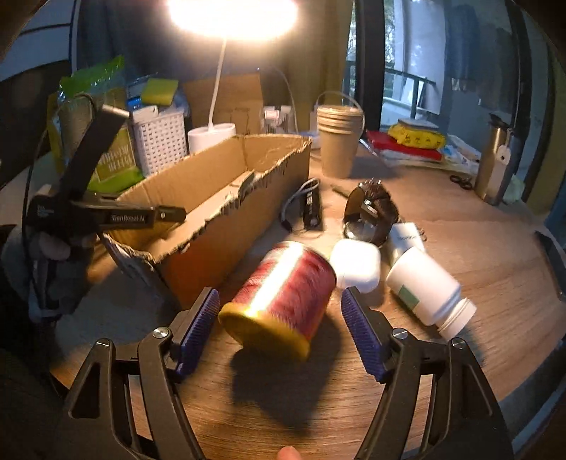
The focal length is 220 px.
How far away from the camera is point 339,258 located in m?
0.167

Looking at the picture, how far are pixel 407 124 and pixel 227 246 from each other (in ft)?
1.466

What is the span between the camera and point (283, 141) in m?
0.302

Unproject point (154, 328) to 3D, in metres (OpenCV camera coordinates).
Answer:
(-0.100, 0.078, 0.141)

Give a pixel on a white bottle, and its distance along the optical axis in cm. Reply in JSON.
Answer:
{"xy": [428, 287], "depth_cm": 12.6}

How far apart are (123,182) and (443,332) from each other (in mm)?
487

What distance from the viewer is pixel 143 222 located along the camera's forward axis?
164 mm

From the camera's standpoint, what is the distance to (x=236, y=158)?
0.330 meters

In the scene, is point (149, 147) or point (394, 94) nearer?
point (149, 147)

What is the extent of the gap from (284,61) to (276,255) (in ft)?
1.556

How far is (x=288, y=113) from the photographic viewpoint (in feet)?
1.110

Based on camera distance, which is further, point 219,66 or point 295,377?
point 219,66

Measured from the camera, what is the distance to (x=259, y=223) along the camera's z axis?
208 mm

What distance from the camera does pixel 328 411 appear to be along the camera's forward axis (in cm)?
9.7

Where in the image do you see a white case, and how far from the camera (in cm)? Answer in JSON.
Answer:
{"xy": [356, 264], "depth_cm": 16.0}

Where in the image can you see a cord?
(287, 206)

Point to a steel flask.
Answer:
[495,166]

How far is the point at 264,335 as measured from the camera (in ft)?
0.325

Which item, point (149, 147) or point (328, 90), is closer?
point (149, 147)

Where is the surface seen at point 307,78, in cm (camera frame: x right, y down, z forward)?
(6.4, -35.3, 41.1)

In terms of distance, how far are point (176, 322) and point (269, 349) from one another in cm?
5.7

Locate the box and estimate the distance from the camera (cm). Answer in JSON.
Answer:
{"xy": [219, 226], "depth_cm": 14.7}
